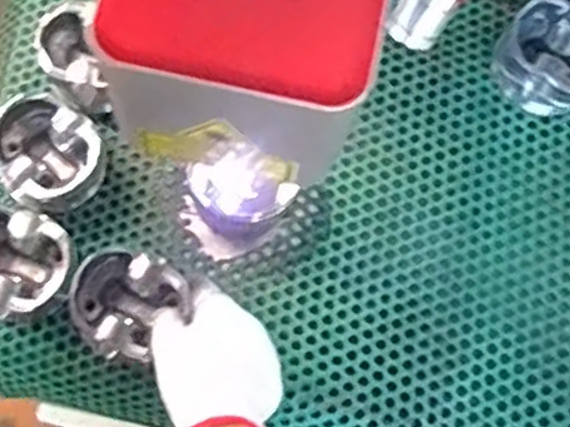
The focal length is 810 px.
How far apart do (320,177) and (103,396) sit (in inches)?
9.78

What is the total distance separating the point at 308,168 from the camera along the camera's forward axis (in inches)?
26.31

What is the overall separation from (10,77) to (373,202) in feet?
1.051

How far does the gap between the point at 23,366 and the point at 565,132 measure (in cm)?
47.9

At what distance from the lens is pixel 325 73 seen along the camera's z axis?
0.278 meters

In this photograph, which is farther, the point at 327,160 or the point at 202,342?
the point at 327,160

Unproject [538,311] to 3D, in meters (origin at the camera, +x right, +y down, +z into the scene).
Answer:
(0.191, 0.074, 0.656)

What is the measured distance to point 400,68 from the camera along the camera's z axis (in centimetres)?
69.0

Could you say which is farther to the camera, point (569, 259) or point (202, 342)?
point (569, 259)

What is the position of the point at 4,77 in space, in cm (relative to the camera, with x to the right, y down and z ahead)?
(-23.9, -11.7, 65.9)

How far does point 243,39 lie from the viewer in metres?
0.280

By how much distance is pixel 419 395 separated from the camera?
62.8cm

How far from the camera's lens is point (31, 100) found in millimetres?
605

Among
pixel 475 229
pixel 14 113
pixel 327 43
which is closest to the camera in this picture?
pixel 327 43

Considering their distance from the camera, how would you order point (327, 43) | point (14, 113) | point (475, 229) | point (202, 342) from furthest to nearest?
point (475, 229) → point (14, 113) → point (202, 342) → point (327, 43)

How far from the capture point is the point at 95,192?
2.085 feet

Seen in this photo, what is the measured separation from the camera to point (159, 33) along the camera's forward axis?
276 mm

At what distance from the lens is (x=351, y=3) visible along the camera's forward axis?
28.6 centimetres

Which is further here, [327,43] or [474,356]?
[474,356]

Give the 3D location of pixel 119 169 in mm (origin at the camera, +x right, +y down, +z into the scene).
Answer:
(-134, -36, 644)

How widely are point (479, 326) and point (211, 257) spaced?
21.2cm

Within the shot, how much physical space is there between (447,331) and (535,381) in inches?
2.88

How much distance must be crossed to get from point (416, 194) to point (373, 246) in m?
0.055
